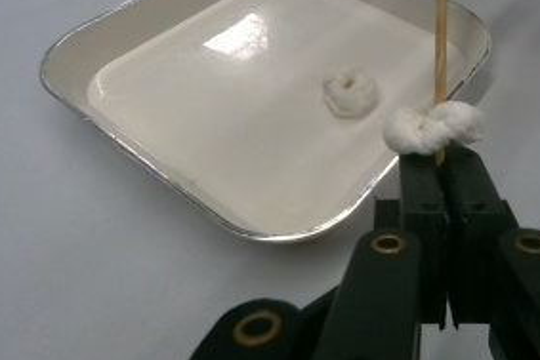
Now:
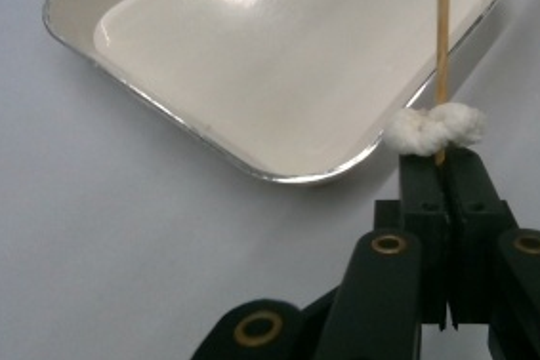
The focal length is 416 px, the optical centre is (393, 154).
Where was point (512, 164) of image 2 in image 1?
hidden
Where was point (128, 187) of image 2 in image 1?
[106, 242]
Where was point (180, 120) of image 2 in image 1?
[164, 175]
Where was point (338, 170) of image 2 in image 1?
[319, 229]
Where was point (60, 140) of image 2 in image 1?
[41, 192]
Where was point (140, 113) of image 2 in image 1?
[126, 167]
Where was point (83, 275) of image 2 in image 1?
[47, 336]
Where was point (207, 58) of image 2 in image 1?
[197, 114]
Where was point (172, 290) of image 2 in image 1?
[141, 353]
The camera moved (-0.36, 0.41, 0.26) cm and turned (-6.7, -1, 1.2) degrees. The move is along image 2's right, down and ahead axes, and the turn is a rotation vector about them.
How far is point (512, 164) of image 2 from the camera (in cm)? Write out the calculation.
In image 1: hidden, so can't triangulate
Estimated depth ≈ 15.2 cm
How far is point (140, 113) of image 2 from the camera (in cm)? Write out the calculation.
In image 1: (126, 167)
Lens distortion: small
With the camera's turn undone = (126, 167) rotated by (6.7, 1, -1.2) degrees = (135, 124)
Parallax in y = 124 - 113 = 11 px
Pixels from centre = 124 - 154 = -30 px
Depth = (focal length × move down - pixels from centre × move ahead) / parallax = (416 × 0.41 - (-30) × 0.26) / 11 = (170.56 - (-7.8)) / 11 = 178.36 / 11 = 16.2 cm
